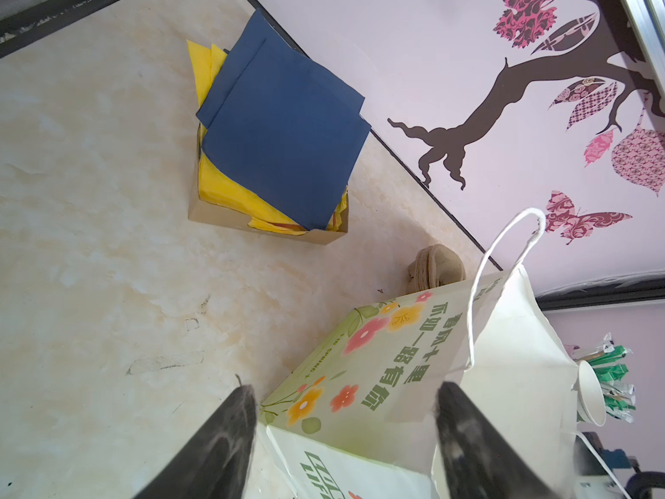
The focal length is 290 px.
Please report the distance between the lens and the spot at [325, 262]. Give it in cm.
roughly 46.3cm

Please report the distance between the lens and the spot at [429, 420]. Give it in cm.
roughly 17.1cm

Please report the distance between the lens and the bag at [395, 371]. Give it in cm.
roughly 24.4cm

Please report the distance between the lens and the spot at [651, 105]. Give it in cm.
roughly 45.2cm

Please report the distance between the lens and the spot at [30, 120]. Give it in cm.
roughly 29.5cm

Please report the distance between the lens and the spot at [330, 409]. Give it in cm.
roughly 25.1cm

